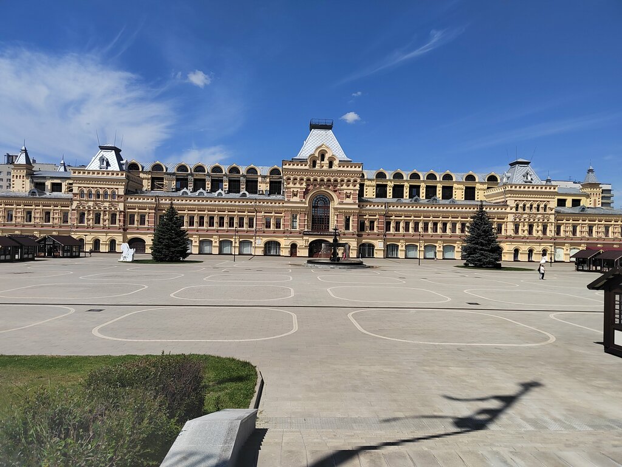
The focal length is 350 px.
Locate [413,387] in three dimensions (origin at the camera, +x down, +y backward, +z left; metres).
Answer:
(3.35, -7.59, -2.24)

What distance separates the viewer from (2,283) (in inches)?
858

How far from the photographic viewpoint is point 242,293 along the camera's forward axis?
19875 millimetres

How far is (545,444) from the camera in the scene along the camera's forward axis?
538 cm

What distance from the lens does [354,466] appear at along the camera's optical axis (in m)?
4.56

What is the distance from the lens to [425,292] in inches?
858

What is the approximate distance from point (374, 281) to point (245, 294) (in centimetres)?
1163

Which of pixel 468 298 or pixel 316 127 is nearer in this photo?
pixel 468 298

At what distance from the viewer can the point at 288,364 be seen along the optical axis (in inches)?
348

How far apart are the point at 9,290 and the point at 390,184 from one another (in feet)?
193

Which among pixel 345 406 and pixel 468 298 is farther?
pixel 468 298

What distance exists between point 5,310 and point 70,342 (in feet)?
21.6

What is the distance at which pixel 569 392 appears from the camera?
7547 millimetres

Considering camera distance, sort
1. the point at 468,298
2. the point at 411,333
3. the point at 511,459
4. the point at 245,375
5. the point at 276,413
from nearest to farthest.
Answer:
1. the point at 511,459
2. the point at 276,413
3. the point at 245,375
4. the point at 411,333
5. the point at 468,298

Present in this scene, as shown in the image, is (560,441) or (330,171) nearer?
(560,441)

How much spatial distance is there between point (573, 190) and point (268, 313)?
78.7 meters

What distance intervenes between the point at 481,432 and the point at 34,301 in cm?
1849

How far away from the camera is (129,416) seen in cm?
394

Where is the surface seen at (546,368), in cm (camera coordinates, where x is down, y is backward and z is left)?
(347, -898, -604)

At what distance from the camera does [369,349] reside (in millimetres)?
10141

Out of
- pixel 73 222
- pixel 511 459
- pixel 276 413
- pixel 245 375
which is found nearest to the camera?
pixel 511 459

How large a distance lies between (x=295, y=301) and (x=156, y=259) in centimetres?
2997

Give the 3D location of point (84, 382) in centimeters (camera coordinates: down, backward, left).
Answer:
(252, -593, 384)
